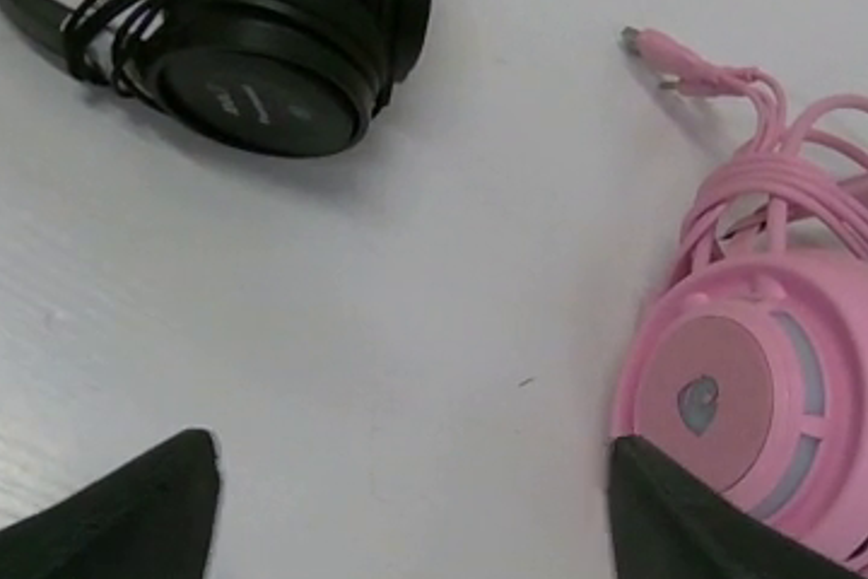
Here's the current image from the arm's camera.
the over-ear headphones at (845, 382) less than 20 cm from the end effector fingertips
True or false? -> True
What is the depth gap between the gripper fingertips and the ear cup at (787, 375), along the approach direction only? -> Roughly 0.07 m
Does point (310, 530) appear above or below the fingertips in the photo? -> Below
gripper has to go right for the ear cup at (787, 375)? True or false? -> True
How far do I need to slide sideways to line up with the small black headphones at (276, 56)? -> 0.04 m to the left
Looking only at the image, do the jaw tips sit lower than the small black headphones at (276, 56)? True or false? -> True
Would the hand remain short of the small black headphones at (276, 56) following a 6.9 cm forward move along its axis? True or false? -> True
